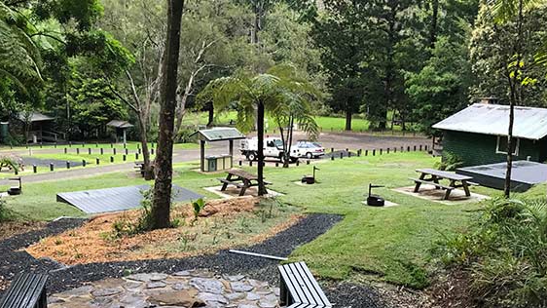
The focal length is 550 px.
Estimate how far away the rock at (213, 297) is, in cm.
634.8
